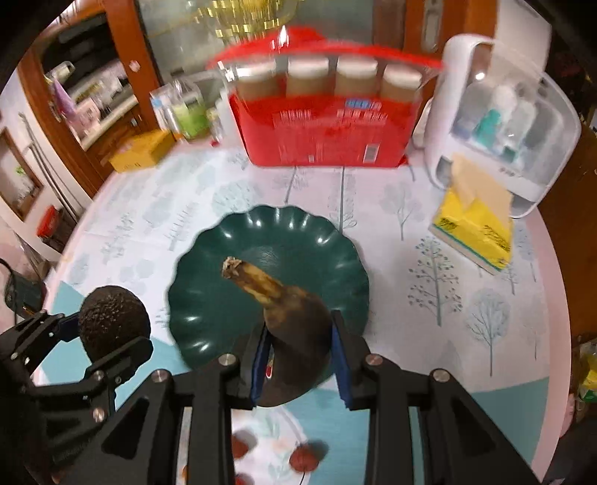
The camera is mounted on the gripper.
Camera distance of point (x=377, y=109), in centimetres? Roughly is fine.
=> 26
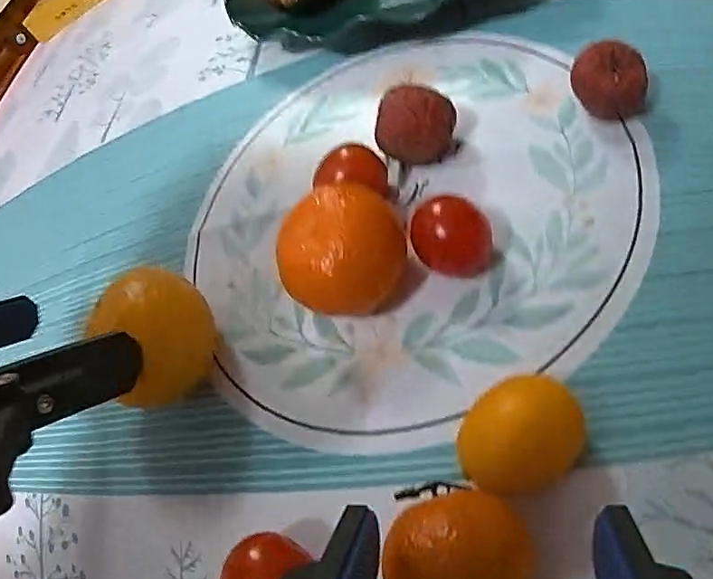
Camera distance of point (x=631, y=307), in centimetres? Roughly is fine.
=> 16
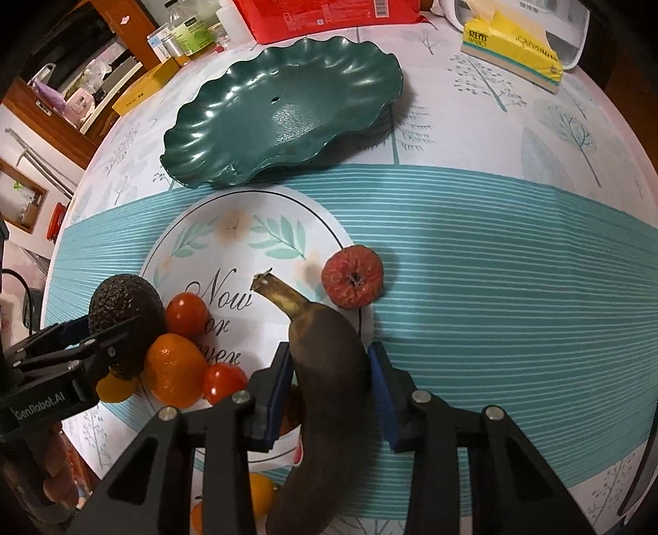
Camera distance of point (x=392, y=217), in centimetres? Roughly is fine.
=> 15
